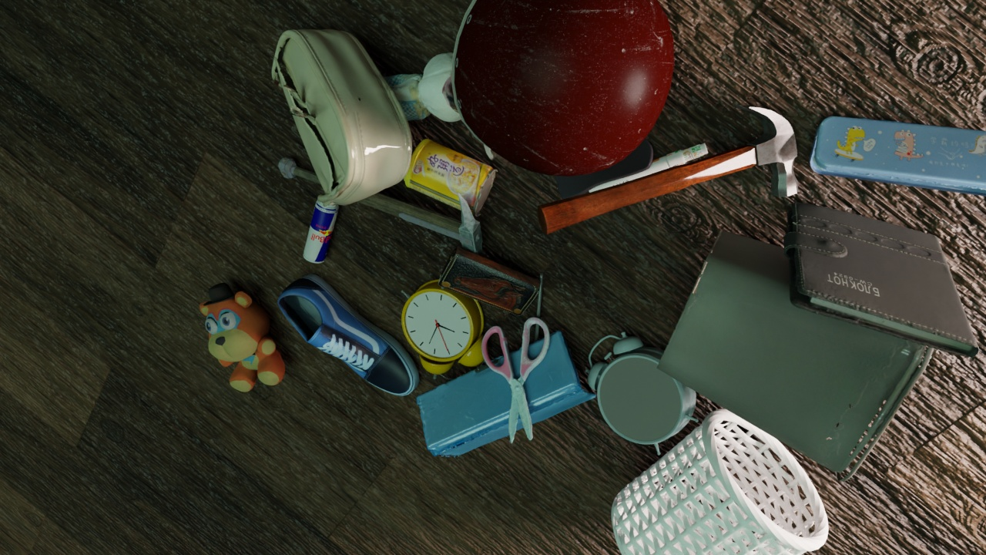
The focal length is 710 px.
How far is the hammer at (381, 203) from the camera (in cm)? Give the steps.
Edge pixels: (280, 160), (482, 241)
Physical size parallel to the image plane ≈ 29.2 cm
Size in the image = √((482 − 280)² + (241 − 160)²) = 218 px
Depth = focal length × physical size ÷ size in the image = 710 × 29.2 ÷ 218 = 95.1 cm
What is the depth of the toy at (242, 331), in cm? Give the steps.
Edge pixels: (215, 284), (253, 388)
Physical size parallel to the image plane ≈ 17.2 cm
Size in the image = √((253 − 215)² + (388 − 284)²) = 111 px
Depth = focal length × physical size ÷ size in the image = 710 × 17.2 ÷ 111 = 110.0 cm
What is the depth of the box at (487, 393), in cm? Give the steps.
Edge pixels: (423, 434), (574, 367)
Physical size parallel to the image plane ≈ 23.1 cm
Size in the image = √((574 − 423)² + (434 − 367)²) = 165 px
Depth = focal length × physical size ÷ size in the image = 710 × 23.1 ÷ 165 = 99.4 cm
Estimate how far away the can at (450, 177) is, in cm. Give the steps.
Edge pixels: (411, 159), (489, 192)
Physical size parallel to the image plane ≈ 10.9 cm
Size in the image = √((489 − 411)² + (192 − 159)²) = 85 px
Depth = focal length × physical size ÷ size in the image = 710 × 10.9 ÷ 85 = 91.0 cm
